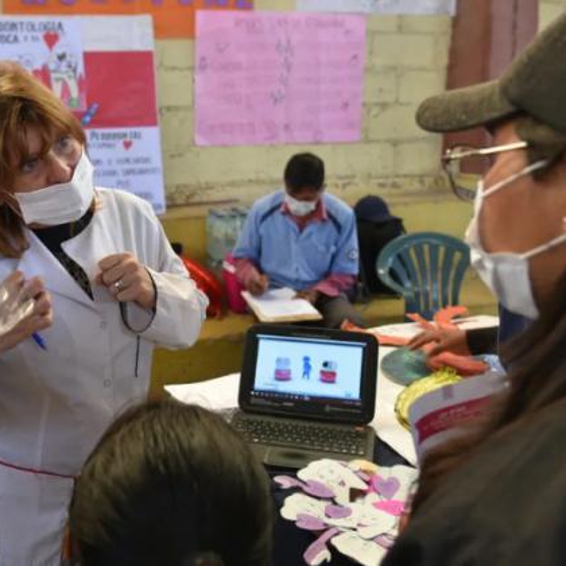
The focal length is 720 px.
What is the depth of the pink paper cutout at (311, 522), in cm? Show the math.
Edge pixels: (297, 518), (328, 527)
True size ≈ 5.8 cm
Size in the image = √((328 - 297)² + (527 - 518)²) = 32 px
Depth = focal length × true size / size in the image = 720 × 5.8 / 32 = 130.5 cm
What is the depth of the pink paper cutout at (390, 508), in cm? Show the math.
Edge pixels: (372, 503), (404, 509)
True size ≈ 6.2 cm
Size in the image = √((404 - 372)² + (509 - 503)²) = 33 px
Depth = focal length × true size / size in the image = 720 × 6.2 / 33 = 135.3 cm
